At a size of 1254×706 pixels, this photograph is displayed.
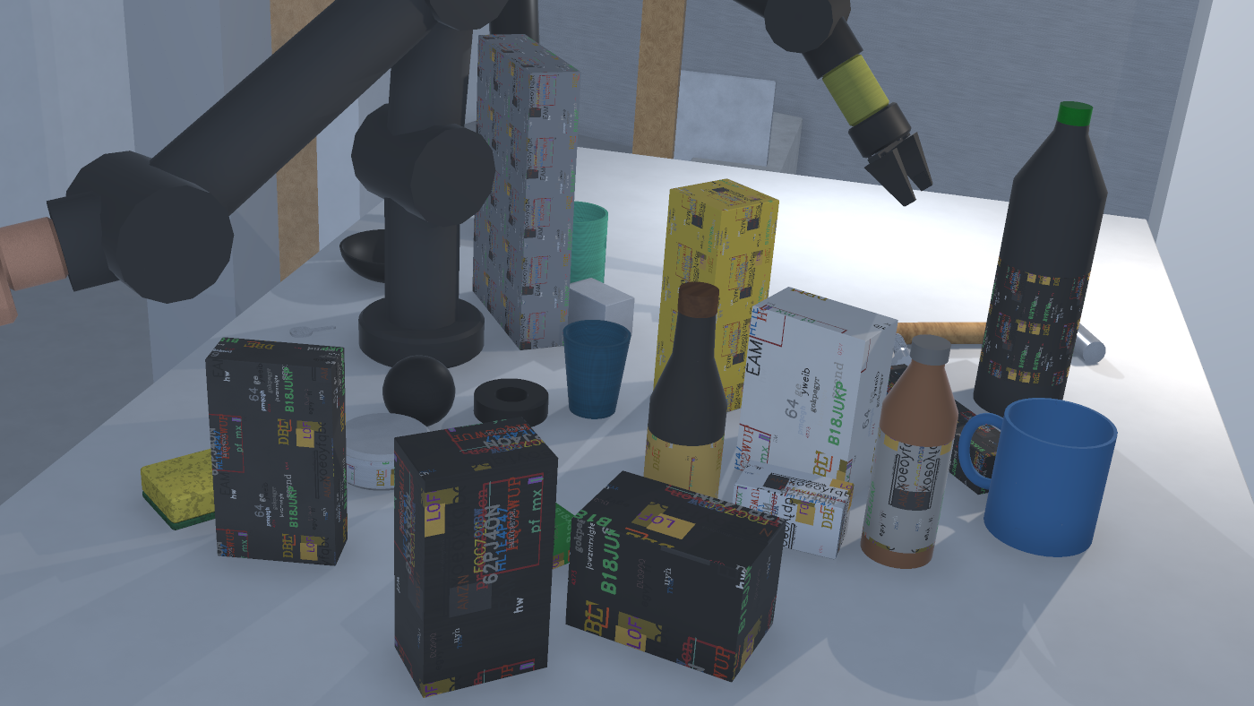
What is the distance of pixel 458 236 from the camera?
4.641 ft

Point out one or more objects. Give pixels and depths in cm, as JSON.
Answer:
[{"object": "bottle", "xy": [689, 400], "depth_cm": 105.5}]

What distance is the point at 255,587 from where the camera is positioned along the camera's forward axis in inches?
41.69

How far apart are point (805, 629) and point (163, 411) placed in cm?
63.4

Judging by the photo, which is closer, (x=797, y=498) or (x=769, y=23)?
(x=797, y=498)

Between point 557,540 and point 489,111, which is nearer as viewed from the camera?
point 557,540

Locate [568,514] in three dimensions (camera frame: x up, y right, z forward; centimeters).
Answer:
(-12.7, -4.6, 110.8)

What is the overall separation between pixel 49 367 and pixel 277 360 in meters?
2.294

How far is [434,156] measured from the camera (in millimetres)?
1332

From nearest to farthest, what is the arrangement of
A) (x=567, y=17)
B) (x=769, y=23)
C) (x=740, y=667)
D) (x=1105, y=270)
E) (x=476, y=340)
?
(x=740, y=667)
(x=476, y=340)
(x=769, y=23)
(x=1105, y=270)
(x=567, y=17)

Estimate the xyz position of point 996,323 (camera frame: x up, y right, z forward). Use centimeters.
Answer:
(2.9, 36.5, 139.0)

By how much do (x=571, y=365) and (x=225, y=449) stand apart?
0.375 metres

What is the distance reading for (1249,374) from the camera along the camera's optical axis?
2.736 meters

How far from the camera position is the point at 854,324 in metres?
1.187

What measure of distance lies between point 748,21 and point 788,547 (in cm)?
365.1

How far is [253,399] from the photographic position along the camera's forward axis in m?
1.034

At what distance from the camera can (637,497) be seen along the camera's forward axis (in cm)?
103.5

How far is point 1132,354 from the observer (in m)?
1.580
